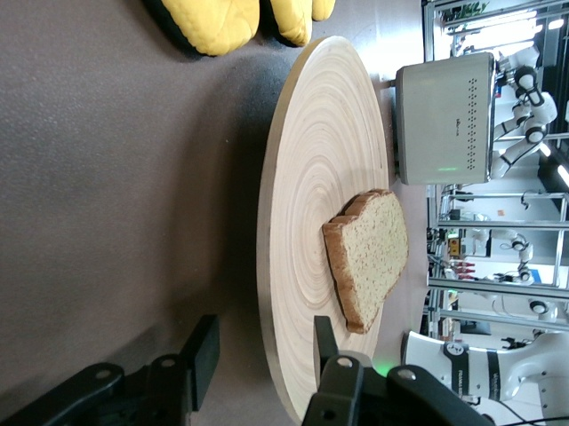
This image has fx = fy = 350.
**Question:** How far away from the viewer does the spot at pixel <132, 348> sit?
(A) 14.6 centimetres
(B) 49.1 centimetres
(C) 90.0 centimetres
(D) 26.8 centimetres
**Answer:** A

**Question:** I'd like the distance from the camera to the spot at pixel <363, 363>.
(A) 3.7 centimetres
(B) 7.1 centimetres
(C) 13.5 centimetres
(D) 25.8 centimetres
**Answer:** C

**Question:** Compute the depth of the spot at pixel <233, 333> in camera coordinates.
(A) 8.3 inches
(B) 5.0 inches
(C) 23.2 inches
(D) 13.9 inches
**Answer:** A

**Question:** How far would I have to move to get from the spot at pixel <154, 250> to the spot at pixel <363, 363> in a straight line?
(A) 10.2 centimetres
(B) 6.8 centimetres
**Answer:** A

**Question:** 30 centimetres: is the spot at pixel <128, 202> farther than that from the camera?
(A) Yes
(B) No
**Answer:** B

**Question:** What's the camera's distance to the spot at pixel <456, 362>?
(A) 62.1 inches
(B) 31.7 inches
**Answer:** B

